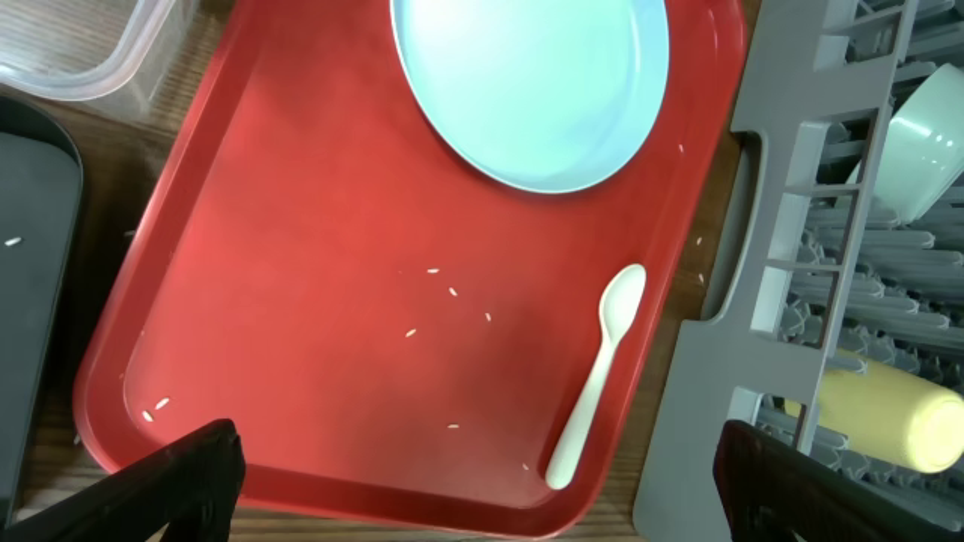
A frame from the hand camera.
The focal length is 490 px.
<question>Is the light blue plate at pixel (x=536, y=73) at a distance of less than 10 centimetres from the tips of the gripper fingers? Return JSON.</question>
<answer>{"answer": false}</answer>
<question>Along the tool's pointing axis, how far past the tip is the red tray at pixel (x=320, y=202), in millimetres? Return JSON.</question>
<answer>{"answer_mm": 168}</answer>
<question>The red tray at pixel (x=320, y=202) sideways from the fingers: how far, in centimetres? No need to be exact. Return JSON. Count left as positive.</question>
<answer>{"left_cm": 8}</answer>
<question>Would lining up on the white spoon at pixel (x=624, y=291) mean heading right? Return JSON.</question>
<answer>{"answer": true}</answer>
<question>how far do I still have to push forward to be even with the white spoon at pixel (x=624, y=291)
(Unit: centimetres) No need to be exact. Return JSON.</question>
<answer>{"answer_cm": 22}</answer>
